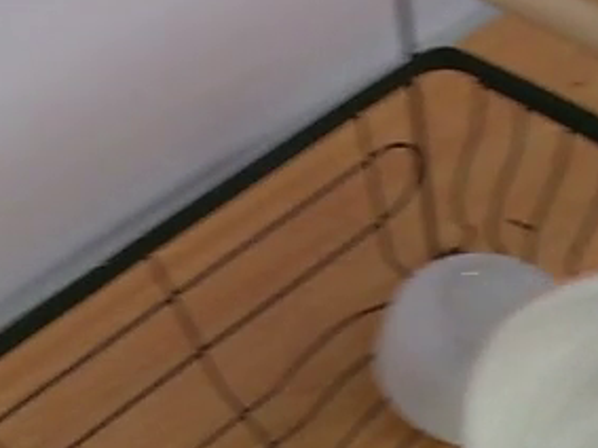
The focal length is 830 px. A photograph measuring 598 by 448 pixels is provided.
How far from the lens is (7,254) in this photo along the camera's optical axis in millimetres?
570

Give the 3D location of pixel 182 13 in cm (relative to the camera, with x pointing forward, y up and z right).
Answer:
(54.5, 13.7, -7.7)

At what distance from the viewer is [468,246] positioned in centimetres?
54.9

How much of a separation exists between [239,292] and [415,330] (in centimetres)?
16.3

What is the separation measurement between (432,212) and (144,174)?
0.681 ft

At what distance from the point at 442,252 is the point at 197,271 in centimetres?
16.6

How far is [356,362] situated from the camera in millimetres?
505

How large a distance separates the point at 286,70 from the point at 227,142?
6.9 centimetres

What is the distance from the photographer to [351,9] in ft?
2.09

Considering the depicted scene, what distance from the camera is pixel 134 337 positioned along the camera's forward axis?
544 millimetres

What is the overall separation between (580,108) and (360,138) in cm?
24.6

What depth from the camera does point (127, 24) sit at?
20.62 inches

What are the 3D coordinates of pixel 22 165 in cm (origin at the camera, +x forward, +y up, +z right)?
(53.5, 3.8, -18.3)

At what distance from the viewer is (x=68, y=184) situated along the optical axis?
0.57m

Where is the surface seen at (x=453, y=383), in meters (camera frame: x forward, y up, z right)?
(0.402, -0.077, 0.074)

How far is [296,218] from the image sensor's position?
1.936 ft

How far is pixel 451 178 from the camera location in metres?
0.59

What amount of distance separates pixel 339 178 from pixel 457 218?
0.301 ft
